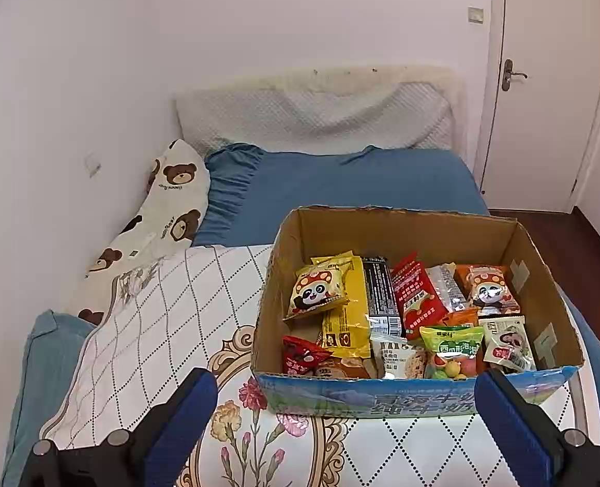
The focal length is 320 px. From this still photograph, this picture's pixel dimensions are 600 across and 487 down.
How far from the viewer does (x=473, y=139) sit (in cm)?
152.8

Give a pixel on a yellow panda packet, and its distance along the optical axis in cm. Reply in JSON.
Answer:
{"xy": [315, 292], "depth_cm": 36.5}

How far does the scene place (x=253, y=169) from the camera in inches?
62.99

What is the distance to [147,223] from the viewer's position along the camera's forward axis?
117.0 cm

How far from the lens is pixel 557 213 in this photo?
5.778 feet

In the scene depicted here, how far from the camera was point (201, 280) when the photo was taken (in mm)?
496

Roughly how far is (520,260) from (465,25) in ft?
4.64

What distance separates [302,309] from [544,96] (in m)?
1.82

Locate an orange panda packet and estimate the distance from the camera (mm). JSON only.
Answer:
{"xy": [490, 288], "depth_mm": 368}

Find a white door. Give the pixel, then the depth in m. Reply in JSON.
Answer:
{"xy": [549, 71], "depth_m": 1.136}

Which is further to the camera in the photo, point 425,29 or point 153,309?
point 425,29

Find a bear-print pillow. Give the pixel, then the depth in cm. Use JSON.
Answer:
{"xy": [156, 221], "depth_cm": 118.8}

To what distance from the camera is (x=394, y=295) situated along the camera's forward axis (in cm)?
40.9

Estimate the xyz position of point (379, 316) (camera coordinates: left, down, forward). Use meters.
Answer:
(-0.096, 0.088, 0.373)

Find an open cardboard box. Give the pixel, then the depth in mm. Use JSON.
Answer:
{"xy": [280, 283], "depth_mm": 376}

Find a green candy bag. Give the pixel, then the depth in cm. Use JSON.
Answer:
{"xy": [451, 348], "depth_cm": 28.8}

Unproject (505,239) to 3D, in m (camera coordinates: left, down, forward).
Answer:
(-0.301, -0.013, 0.405)

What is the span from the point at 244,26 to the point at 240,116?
1.661 ft

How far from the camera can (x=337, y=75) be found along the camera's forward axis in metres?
1.45

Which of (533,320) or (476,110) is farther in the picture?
(476,110)

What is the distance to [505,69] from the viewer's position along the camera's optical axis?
1212 millimetres

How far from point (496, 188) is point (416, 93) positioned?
81.5 cm

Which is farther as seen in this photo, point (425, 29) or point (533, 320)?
point (425, 29)
